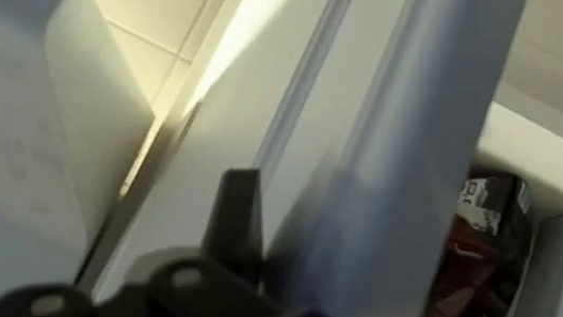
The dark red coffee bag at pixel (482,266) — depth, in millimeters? That's 751 mm.
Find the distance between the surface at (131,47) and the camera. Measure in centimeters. Somewhere near 81.1 cm.
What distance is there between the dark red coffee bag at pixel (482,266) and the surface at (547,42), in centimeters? That's roughly 34.7 cm.
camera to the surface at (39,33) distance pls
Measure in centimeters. Approximately 31.9 cm.
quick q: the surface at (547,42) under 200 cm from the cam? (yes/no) yes
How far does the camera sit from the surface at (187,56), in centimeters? I'd estimate 82.4 cm.
